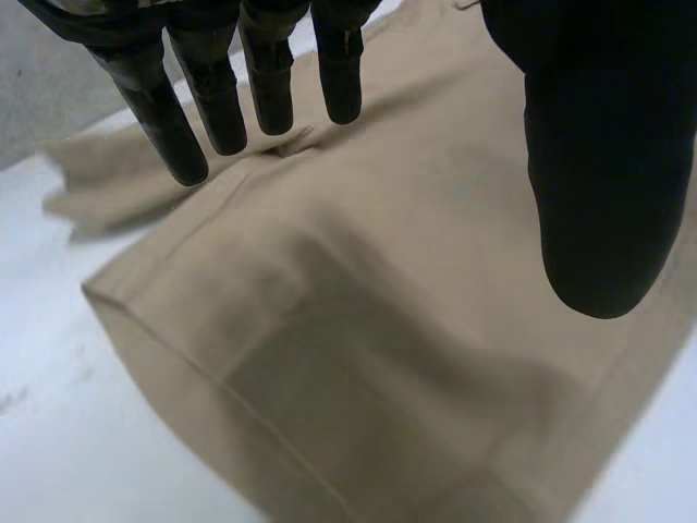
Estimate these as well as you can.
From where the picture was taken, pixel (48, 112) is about 25.3 in away.
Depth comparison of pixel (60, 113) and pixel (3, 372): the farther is pixel (60, 113).
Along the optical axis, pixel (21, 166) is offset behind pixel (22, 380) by 15.5 in.
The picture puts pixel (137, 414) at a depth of 8.1 in.
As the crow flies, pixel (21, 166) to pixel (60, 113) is 3.9 in.
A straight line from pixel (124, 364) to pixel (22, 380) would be 2.5 in long.
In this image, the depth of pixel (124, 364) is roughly 8.9 in.
